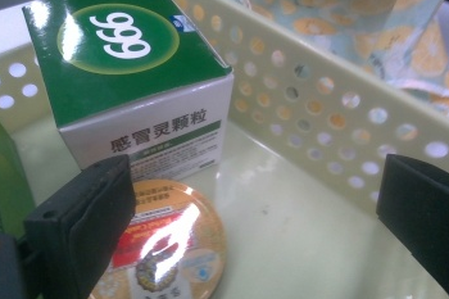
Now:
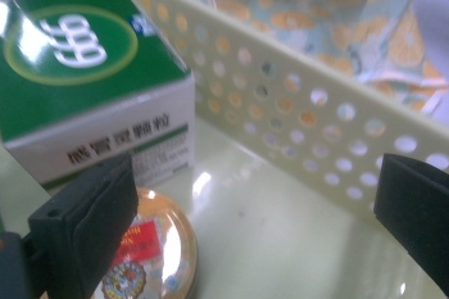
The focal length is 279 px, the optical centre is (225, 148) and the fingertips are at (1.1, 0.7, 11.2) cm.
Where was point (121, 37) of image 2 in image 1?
[163, 33]
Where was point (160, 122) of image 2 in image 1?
[197, 116]
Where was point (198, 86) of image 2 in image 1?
[234, 84]
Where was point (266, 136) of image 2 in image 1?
[292, 137]
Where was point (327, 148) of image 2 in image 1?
[354, 151]
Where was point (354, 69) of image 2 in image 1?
[378, 76]
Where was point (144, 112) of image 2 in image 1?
[184, 105]
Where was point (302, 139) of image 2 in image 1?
[329, 141]
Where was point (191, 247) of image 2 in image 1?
[221, 239]
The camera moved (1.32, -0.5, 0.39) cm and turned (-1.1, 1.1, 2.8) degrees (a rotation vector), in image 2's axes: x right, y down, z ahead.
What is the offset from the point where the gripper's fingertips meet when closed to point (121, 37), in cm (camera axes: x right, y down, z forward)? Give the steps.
Match in image 1: (163, 33)
Lens distortion: small
Without the rotation = (163, 33) rotated by (1.1, -1.1, -2.8) degrees = (151, 29)
Parallax in x = 151 − 121 = 30 px
Pixels from centre = 151 − 225 = -74 px
Depth = (focal length × move right − pixels from centre × move ahead) ÷ parallax = (279 × 1.32 − (-74) × 0.39) ÷ 30 = (368.28 − (-28.86)) ÷ 30 = 397.14 ÷ 30 = 13.2 cm
Right of the camera = (x − centre x) × depth ÷ focal length = (121 − 225) × 13.2 ÷ 279 = -4.9 cm
Down from the camera = (y − centre y) × depth ÷ focal length = (37 − 148) × 13.2 ÷ 279 = -5.3 cm
Offset = (right, down, depth) − fingertips = (-4.9, -5.3, 13.2) − (1.1, 0.7, 11.2) = (-6.0, -6.0, 2.0) cm
Between the fingers? no
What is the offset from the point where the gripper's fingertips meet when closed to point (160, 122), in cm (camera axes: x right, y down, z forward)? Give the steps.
Match in image 1: (197, 116)
Lens distortion: small
Without the rotation = (197, 116) rotated by (1.1, -1.1, -2.8) degrees = (190, 112)
Parallax in x = 190 − 160 = 30 px
Pixels from centre = 190 − 225 = -35 px
Depth = (focal length × move right − pixels from centre × move ahead) ÷ parallax = (279 × 1.32 − (-35) × 0.39) ÷ 30 = (368.28 − (-13.65)) ÷ 30 = 381.93 ÷ 30 = 12.7 cm
Right of the camera = (x − centre x) × depth ÷ focal length = (160 − 225) × 12.7 ÷ 279 = -3.0 cm
Down from the camera = (y − centre y) × depth ÷ focal length = (122 − 148) × 12.7 ÷ 279 = -1.2 cm
Offset = (right, down, depth) − fingertips = (-3.0, -1.2, 12.7) − (1.1, 0.7, 11.2) = (-4.1, -1.9, 1.5) cm
Between the fingers? no
